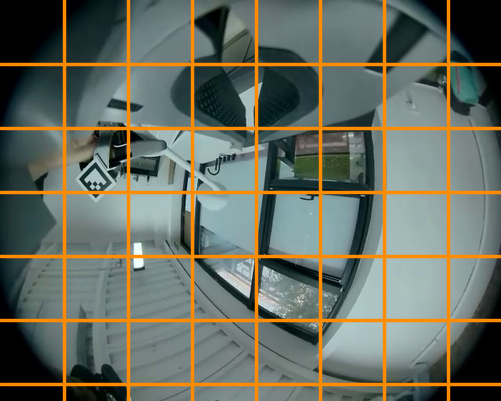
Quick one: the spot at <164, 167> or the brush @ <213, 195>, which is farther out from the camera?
The spot at <164, 167>.
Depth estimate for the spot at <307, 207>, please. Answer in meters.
1.19 meters.
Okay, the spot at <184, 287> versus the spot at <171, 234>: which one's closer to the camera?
The spot at <184, 287>.
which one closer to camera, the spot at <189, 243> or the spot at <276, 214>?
The spot at <276, 214>.
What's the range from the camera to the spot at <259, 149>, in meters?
1.65 meters.
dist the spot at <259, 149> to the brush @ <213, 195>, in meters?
1.47 meters.
